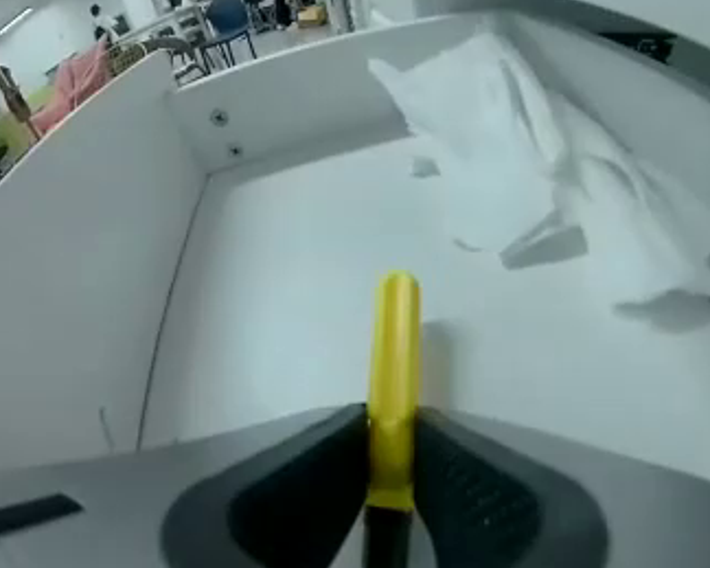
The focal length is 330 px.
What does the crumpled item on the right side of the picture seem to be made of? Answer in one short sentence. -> It seems to be made of thin, soft fabric, paper or plastic sheeting.
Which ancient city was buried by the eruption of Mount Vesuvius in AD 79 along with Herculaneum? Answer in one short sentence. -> The city of Pompeii was buried along with Herculaneum.
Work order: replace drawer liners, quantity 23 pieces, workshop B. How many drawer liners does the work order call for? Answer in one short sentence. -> The work order calls for 23 pieces.
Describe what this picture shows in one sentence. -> A gripper with dark fingers holds a slim yellow object over a white, drawer-like box with a crumpled white sheet inside, with a room with chairs in the background.
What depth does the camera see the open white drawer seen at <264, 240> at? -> 0.217 m
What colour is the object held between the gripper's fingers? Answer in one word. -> Yellow
